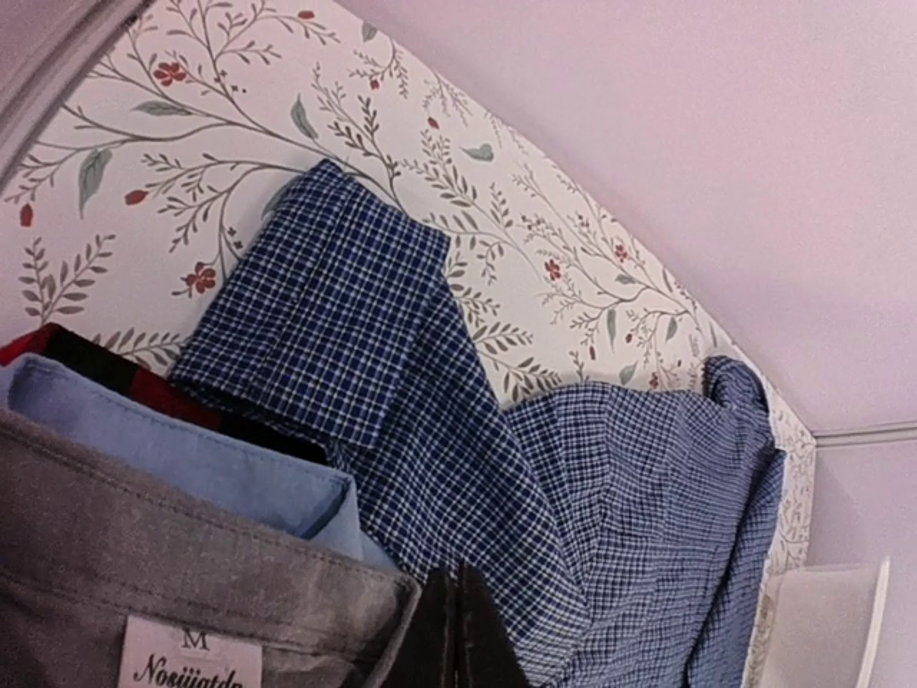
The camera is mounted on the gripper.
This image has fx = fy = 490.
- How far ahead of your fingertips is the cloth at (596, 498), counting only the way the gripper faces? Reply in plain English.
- For the fingertips to be even with the cloth at (596, 498), the arm must advance 173mm.
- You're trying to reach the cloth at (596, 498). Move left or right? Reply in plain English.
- To reach the cloth at (596, 498), the hand has to go right.
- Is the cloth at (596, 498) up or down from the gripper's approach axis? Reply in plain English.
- For pointing at the cloth at (596, 498), the required vertical shift in the end effector's frame is down.
